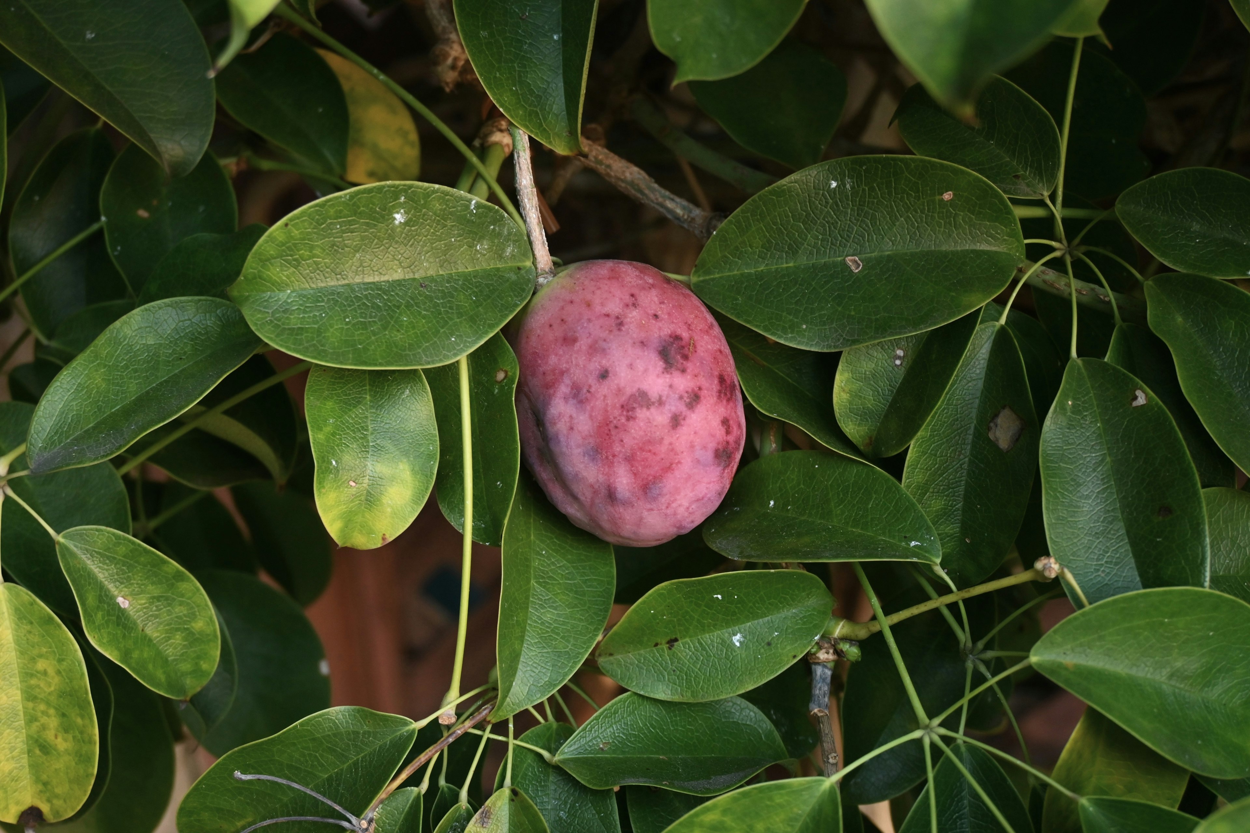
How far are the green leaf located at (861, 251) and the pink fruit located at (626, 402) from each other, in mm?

74 mm

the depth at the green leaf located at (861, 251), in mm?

285 mm

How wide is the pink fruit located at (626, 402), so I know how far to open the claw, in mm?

55 mm

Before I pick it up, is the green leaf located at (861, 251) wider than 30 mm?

yes

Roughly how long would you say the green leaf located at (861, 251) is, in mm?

85 mm

